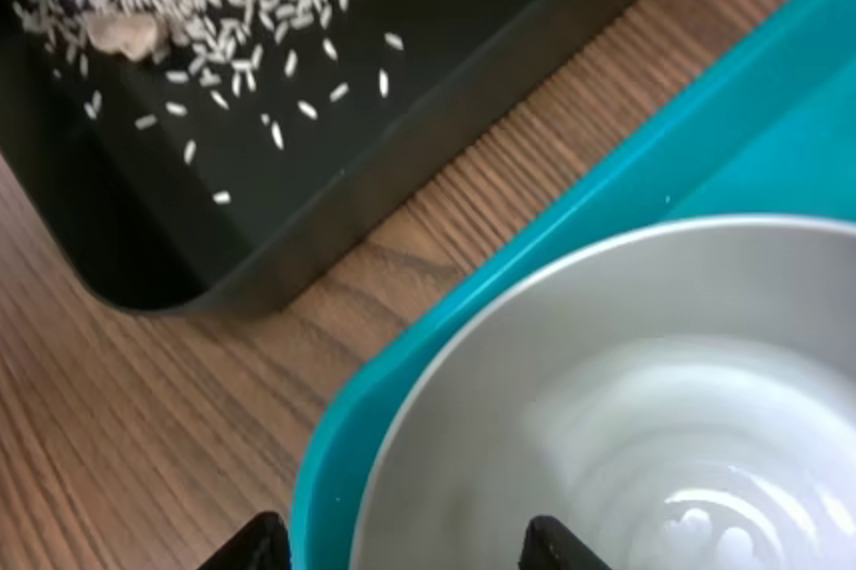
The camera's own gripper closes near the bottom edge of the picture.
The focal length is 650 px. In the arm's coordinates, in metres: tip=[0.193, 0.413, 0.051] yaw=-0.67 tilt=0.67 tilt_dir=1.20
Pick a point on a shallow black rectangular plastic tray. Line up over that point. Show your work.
Shallow black rectangular plastic tray: at (539, 17)
Spot straight below the gripper: (460, 509)
Error right in the picture ≈ 0.024 m
Error up in the picture ≈ 0.105 m
Picture right, in the arm's axes = (cos(yaw), sin(yaw)) = (cos(-0.67), sin(-0.67)) = (0.784, -0.621)
Picture up, in the arm's axes = (-sin(yaw), cos(yaw)) = (0.621, 0.784)
Move = error right × picture right + error up × picture up = 0.024 × (0.784, -0.621) + 0.105 × (0.621, 0.784) = (0.084, 0.067) m
New position = tip + move = (0.193, 0.413) + (0.084, 0.067) = (0.277, 0.480) m
Length of the move = √(0.084² + 0.067²) = 0.107 m
Already lined up (within 0.02 m)? 0.107 ≥ 0.02, so no
